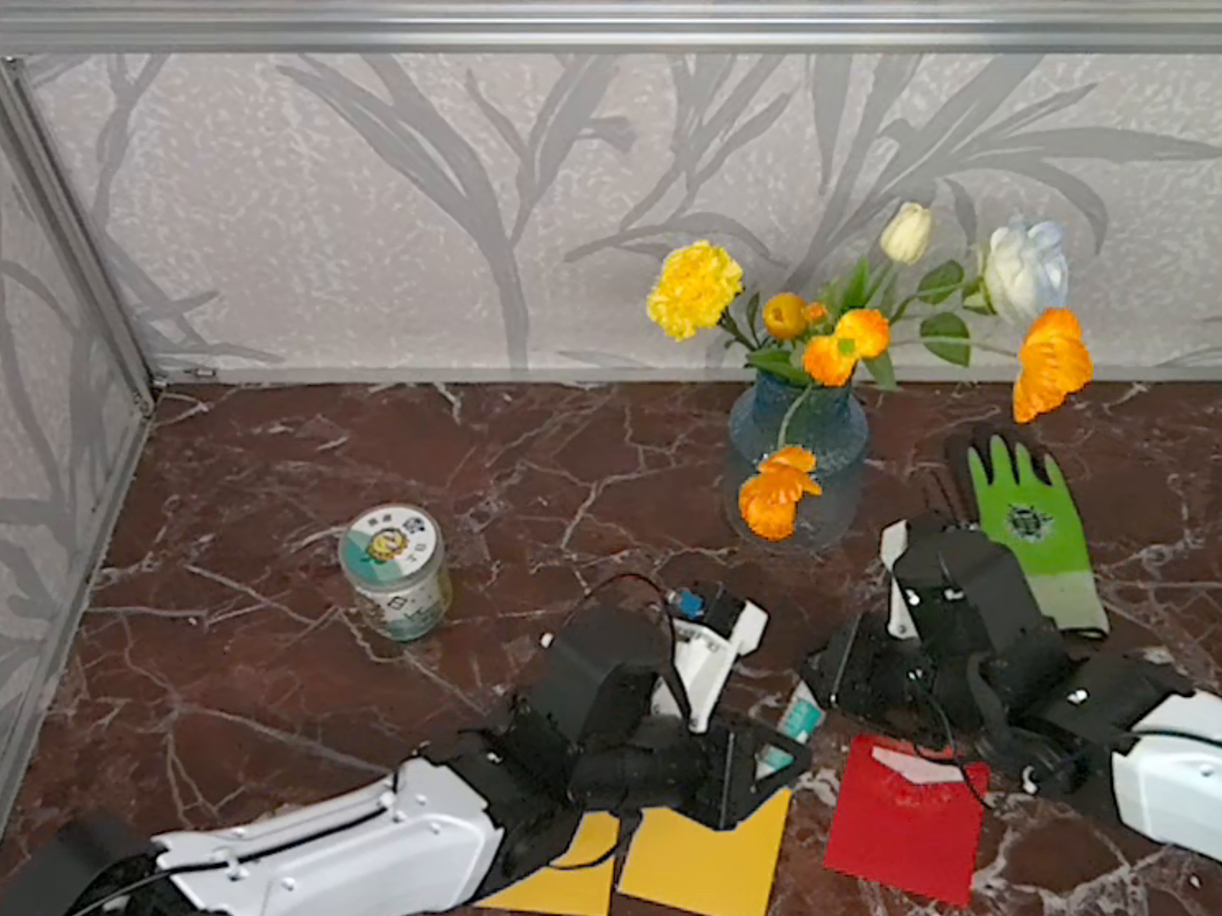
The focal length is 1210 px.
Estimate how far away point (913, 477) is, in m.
1.16
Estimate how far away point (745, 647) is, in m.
0.78
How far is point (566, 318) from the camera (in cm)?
122.4
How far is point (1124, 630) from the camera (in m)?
1.05
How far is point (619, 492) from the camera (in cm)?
114.8
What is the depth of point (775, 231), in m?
1.15
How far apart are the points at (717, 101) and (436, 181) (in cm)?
26.3
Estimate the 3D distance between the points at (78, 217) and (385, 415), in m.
0.33
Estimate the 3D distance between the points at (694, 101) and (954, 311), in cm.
31.1
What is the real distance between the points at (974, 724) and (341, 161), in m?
0.74
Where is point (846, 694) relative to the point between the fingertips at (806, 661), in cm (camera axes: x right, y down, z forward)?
1.2, 0.4, -10.8
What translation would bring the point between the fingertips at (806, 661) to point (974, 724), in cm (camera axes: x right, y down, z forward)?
7.3, 0.9, -17.7
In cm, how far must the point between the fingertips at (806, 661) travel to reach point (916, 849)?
19.2
